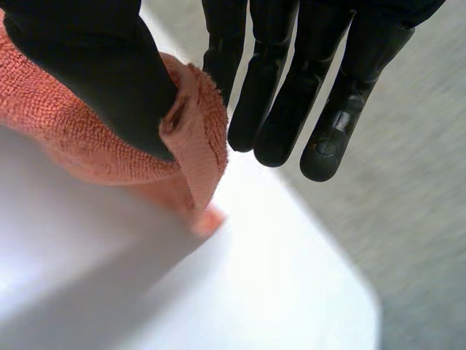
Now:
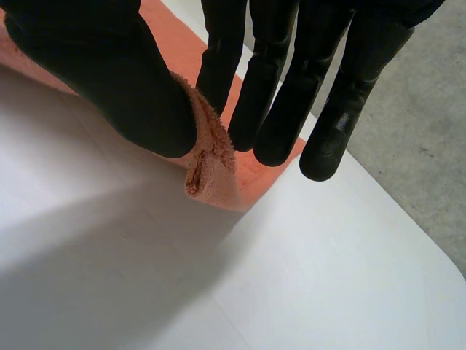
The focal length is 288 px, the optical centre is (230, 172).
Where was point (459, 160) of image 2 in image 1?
[379, 208]
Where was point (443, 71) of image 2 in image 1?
[368, 133]
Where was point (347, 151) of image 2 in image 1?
[291, 191]
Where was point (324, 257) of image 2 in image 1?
[230, 308]
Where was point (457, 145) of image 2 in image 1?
[378, 195]
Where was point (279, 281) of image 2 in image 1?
[182, 334]
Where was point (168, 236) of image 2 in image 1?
[91, 307]
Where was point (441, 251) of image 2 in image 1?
[362, 284]
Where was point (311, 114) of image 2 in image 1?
hidden
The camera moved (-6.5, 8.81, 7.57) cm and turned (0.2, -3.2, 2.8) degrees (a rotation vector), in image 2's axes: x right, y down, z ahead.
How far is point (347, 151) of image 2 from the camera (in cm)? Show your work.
In image 1: (291, 191)
Lens distortion: small
Corrected for the turn = (291, 191) rotated by (-0.2, 3.2, -2.8) degrees = (309, 189)
Parallax in x = 309 − 347 = -38 px
Pixels from centre = 309 − 230 = 79 px
Depth = (focal length × move right − pixels from centre × move ahead) / parallax = (288 × (-6.5) − 79 × 7.57) / (-38) = (-1872 − 598.03) / (-38) = -2470.03 / (-38) = 65.0 cm
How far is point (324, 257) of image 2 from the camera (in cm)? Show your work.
In image 1: (230, 308)
Lens distortion: small
Corrected for the turn = (230, 308) rotated by (-0.2, 3.2, -2.8) degrees = (253, 309)
Parallax in x = 253 − 324 = -71 px
Pixels from centre = 253 − 230 = 23 px
Depth = (focal length × move right − pixels from centre × move ahead) / parallax = (288 × (-6.5) − 23 × 7.57) / (-71) = (-1872 − 174.11) / (-71) = -2046.11 / (-71) = 28.8 cm
